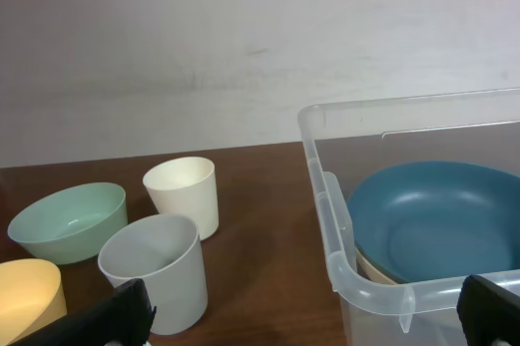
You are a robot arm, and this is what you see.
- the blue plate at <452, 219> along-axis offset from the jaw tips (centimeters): 22.6
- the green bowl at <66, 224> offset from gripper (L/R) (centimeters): left: 31.4
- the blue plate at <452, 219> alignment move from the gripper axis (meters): right: 0.156, then down: 0.121
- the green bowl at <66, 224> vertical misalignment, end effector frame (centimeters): down: 16.2
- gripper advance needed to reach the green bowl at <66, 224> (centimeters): 27.5
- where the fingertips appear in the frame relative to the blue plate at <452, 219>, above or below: below
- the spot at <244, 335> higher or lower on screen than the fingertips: lower
